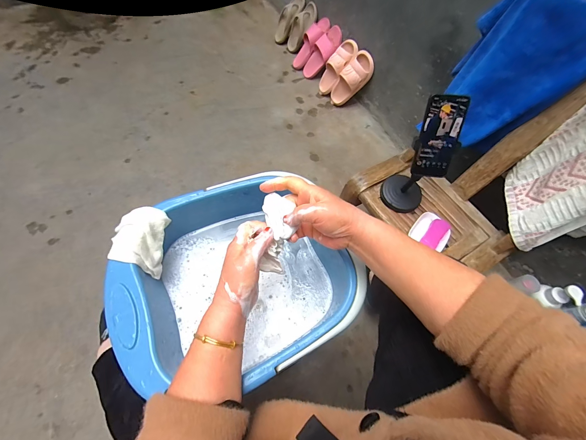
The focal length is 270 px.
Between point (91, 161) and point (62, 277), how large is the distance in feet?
1.527

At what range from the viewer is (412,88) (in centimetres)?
100.7

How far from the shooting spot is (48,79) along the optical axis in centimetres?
128.5

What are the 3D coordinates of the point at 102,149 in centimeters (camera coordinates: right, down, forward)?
(-77.4, -28.8, 110.1)

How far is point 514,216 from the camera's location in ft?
2.113

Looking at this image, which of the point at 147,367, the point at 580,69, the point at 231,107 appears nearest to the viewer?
the point at 147,367

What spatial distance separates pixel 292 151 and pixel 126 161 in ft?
2.187

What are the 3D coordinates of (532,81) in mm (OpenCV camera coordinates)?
(502, -291, 570)

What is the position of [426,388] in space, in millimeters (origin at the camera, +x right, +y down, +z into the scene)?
(177, 223, 360)

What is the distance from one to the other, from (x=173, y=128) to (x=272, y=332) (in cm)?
104.9

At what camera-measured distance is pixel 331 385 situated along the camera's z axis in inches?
29.76

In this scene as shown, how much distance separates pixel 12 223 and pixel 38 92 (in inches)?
27.91

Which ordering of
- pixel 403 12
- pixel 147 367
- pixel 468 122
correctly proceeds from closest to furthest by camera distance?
1. pixel 147 367
2. pixel 468 122
3. pixel 403 12

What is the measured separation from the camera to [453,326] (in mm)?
296

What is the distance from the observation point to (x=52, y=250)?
2.970 feet

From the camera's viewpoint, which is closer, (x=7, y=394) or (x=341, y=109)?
(x=7, y=394)

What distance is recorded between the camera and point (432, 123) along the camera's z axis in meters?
0.554

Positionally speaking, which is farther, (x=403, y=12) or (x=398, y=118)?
(x=398, y=118)

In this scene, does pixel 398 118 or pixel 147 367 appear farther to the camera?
pixel 398 118

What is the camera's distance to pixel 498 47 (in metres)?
0.590

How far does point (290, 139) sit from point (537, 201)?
852 mm

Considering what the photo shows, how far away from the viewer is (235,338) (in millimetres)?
327

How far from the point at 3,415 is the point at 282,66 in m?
1.614
